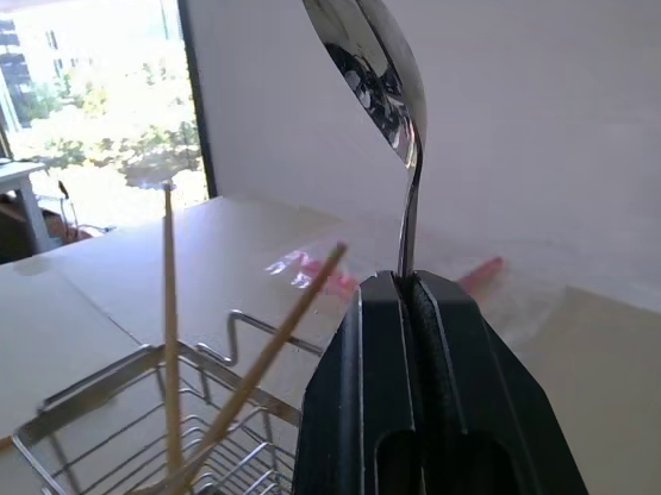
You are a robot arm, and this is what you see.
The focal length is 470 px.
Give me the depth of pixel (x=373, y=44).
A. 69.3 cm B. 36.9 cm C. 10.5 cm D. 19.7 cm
C.
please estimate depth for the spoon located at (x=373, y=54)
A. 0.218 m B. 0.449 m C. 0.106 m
C.
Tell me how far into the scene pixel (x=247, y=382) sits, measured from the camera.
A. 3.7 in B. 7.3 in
B.
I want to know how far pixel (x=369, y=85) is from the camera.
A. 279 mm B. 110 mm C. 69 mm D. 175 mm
B.
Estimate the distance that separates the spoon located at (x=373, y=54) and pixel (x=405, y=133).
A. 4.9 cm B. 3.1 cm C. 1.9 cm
C.
